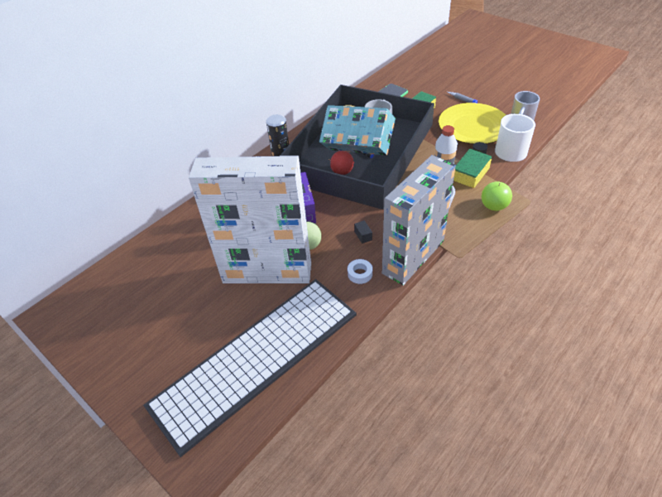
Looking at this photo, what's the depth of point [496, 61]? [meters]
The camera is 1.79 metres from point [496, 61].
Could you estimate how far the sponge at [472, 168] is from the camera? [meters]
The sponge at [472, 168] sits about 1.35 metres away.
Between the sponge at [472, 168] and the box at [254, 218], how far is it? [meters]
It comes to 0.63 metres.
Guess how far point [471, 166] is from the lens. [meters]
About 1.35 metres from the camera.
